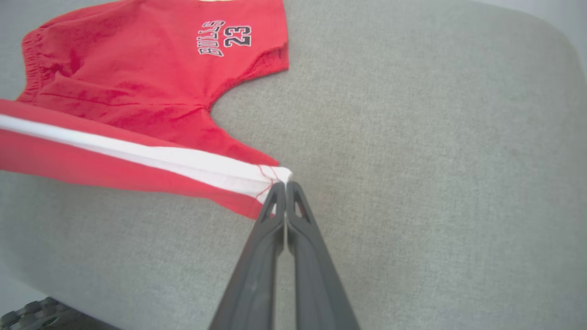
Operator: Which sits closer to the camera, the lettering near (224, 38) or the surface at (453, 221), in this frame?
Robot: surface at (453, 221)
